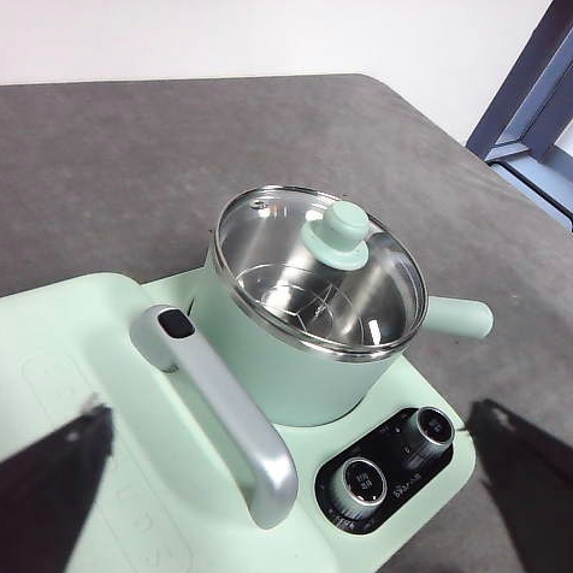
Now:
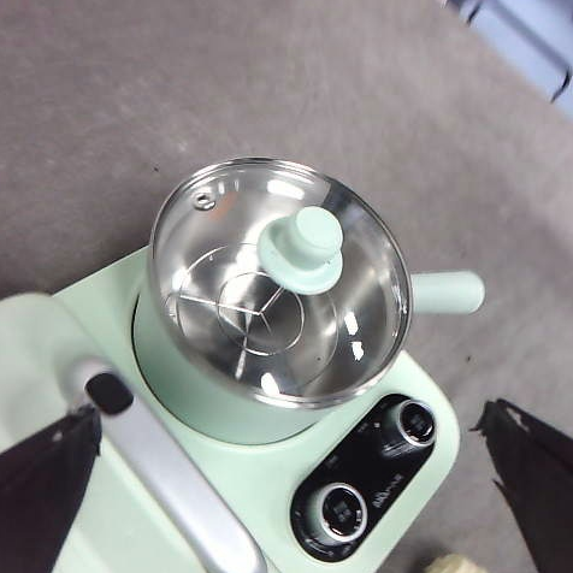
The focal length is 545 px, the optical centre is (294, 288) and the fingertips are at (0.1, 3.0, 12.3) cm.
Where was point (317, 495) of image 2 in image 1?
[340, 467]
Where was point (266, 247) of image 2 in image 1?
[308, 233]
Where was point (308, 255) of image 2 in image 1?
[341, 235]
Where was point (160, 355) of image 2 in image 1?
[215, 318]
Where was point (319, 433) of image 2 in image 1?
[345, 426]
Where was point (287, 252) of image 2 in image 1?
[324, 234]
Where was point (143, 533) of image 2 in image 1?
[188, 450]
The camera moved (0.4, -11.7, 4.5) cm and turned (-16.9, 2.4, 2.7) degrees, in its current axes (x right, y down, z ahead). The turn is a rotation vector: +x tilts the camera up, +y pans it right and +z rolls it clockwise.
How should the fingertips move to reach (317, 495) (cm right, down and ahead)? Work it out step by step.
In image 1: (340, 467)
Lens distortion: small
Without the rotation = (340, 467) rotated by (16.9, -2.4, -2.7) degrees = (319, 298)
Parallax in y = 298 - 495 = -197 px
Pixels from centre = 298 - 288 = 10 px
Depth = (focal length · move down - pixels from centre · move ahead) / parallax = (545 · (-11.7) - 10 · 4.5) / (-197) = (-6376.5 - 45) / (-197) = -6421.5 / (-197) = 32.6 cm
Right of the camera = (x - centre x) · depth / focal length = (317 - 294) · 32.6 / 545 = 1.4 cm
Down from the camera = (y - centre y) · depth / focal length = (495 - 288) · 32.6 / 545 = 12.4 cm
From the fingertips = (right, down, depth) - fingertips = (1.4, 12.4, 32.6) - (0.1, 3.0, 12.3) = (1.3, 9.4, 20.3) cm
Between the fingers? no
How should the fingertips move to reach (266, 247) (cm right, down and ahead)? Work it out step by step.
In image 1: (308, 233)
Lens distortion: small
Without the rotation = (308, 233) rotated by (16.9, -2.4, -2.7) degrees = (278, 60)
Parallax in y = 60 - 247 = -187 px
Pixels from centre = 60 - 288 = -228 px
Depth = (focal length · move down - pixels from centre · move ahead) / parallax = (545 · (-11.7) - (-228) · 4.5) / (-187) = (-6376.5 - (-1026)) / (-187) = -5350.5 / (-187) = 28.6 cm
Right of the camera = (x - centre x) · depth / focal length = (266 - 294) · 28.6 / 545 = -1.5 cm
Down from the camera = (y - centre y) · depth / focal length = (247 - 288) · 28.6 / 545 = -2.2 cm
From the fingertips = (right, down, depth) - fingertips = (-1.5, -2.2, 28.6) - (0.1, 3.0, 12.3) = (-1.6, -5.2, 16.3) cm
Between the fingers? no
